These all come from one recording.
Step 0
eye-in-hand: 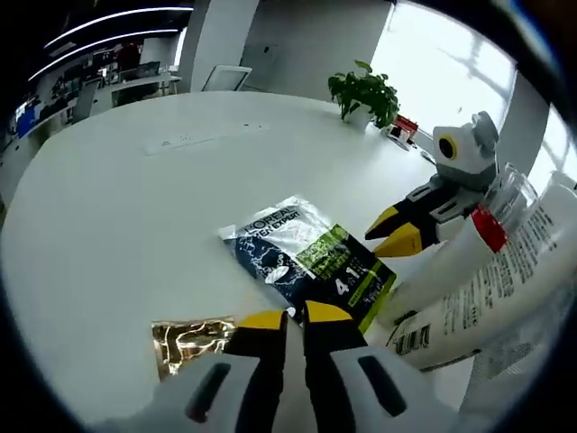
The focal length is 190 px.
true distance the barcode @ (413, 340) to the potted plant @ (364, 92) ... 865 mm.
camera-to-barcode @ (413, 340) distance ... 75 mm.
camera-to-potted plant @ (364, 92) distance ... 649 mm.
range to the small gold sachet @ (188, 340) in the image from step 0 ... 96 mm.
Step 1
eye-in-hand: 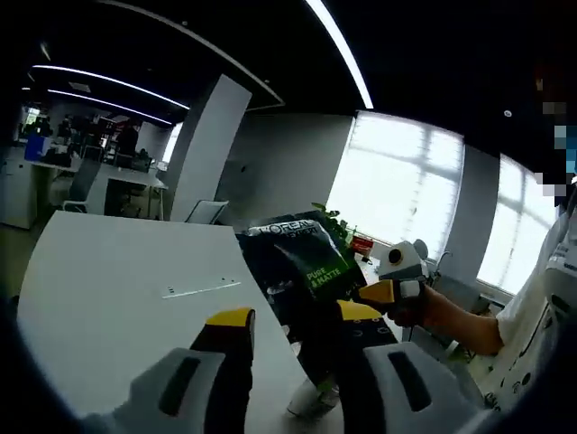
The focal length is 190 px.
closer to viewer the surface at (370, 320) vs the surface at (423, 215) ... The surface at (370, 320).
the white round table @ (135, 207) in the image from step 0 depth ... 158 mm.
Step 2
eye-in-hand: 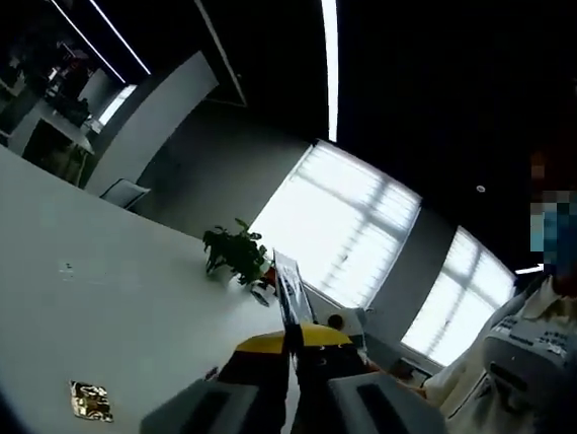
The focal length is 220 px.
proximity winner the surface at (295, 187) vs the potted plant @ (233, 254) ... The potted plant @ (233, 254).
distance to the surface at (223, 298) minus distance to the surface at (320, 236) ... -1724 mm.
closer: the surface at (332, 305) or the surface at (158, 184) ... The surface at (332, 305).
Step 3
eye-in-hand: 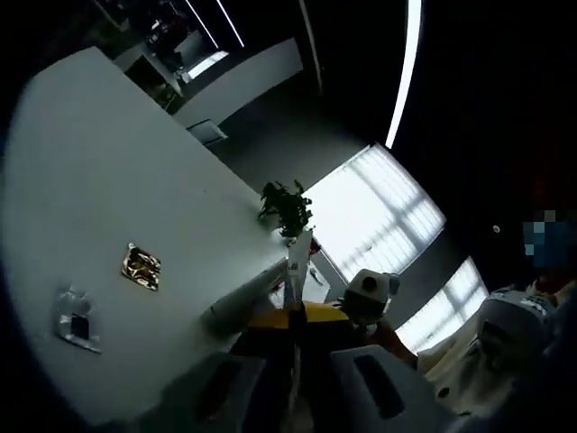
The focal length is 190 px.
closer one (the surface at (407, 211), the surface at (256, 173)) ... The surface at (407, 211).
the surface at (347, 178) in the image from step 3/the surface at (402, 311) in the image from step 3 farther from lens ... The surface at (347, 178) in the image from step 3.
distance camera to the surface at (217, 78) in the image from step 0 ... 762 mm.
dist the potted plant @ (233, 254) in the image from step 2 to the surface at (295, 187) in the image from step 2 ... 1911 mm.
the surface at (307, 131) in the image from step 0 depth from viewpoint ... 481 mm.
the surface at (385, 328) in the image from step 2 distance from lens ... 2064 mm.
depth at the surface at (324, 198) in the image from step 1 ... 2643 mm.
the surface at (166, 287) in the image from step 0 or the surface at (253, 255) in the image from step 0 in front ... The surface at (166, 287) in the image from step 0.
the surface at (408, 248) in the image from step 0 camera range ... 157 mm.
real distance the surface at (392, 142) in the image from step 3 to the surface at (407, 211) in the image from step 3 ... 1016 mm.
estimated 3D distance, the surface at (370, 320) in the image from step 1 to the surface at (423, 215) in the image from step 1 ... 2532 mm.
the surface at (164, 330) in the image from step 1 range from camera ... 271 mm.
